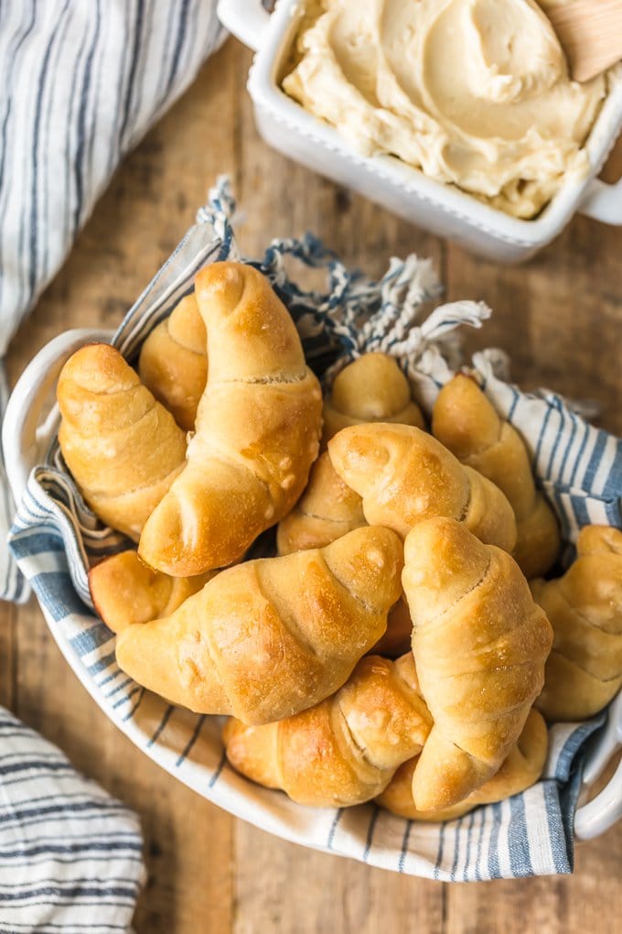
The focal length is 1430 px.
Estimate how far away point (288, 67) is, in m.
0.562
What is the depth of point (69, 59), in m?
0.626
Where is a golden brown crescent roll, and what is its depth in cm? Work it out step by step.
Pixel: (239, 430)
Opposite edges: (208, 568), (267, 282)
Size in the image = √((267 − 208)² + (568 − 282)²) = 292 px
Physical size ≈ 10.5 cm
Distance = focal length × physical size / size in the image = 1430 × 10.5 / 292 = 51.4 cm
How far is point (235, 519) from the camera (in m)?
0.507
